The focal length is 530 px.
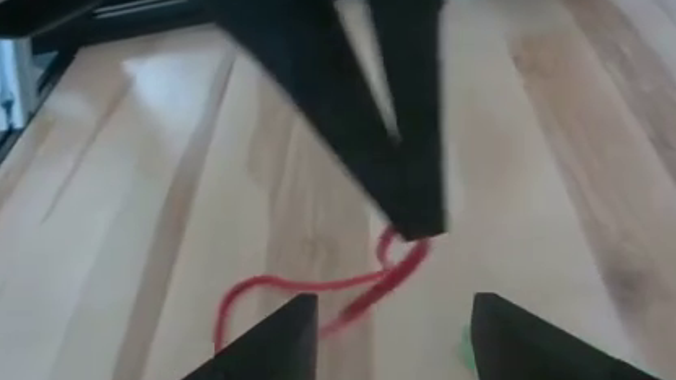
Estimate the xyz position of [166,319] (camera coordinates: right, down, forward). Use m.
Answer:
(-0.072, 0.054, 0.219)

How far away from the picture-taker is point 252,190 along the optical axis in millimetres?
268

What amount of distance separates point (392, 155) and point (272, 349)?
4.3 centimetres

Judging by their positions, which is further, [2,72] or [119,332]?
[2,72]

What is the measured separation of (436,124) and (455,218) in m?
0.14

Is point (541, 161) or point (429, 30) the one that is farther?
point (541, 161)

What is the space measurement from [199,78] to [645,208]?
279 mm

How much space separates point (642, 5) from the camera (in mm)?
324

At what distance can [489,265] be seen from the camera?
8.15 inches

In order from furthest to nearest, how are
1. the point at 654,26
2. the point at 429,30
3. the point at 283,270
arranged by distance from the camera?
the point at 654,26
the point at 283,270
the point at 429,30

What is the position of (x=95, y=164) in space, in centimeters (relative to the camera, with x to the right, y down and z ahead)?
(-14.3, -1.4, 31.3)

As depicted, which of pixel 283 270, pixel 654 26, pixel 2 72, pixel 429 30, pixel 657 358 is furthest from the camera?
pixel 2 72

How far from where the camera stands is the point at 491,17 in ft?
1.14

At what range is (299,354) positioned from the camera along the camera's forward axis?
82 millimetres

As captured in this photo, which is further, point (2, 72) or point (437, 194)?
point (2, 72)

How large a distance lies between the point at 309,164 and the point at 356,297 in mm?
89

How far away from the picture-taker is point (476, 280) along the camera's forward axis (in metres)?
0.20

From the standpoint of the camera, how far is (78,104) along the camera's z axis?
14.58 inches

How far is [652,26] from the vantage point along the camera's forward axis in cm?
30.5

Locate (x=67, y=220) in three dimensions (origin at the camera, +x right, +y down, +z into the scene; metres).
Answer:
(-0.144, 0.016, 0.281)

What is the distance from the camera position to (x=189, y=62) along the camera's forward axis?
38.5 cm

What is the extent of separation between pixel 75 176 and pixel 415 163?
267mm

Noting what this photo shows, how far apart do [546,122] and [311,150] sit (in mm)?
120
